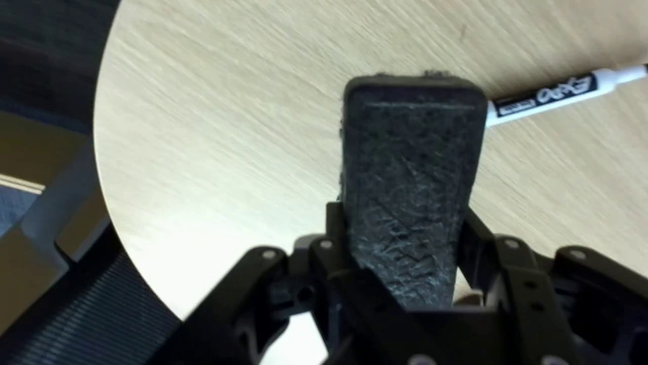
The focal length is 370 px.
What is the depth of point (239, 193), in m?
0.336
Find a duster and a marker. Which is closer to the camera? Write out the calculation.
Duster: at (410, 187), depth ≈ 13.7 cm
Marker: at (551, 99), depth ≈ 24.6 cm
Comparison: 13.7 < 24.6
Answer: duster
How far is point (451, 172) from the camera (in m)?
0.134
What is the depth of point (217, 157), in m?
0.313
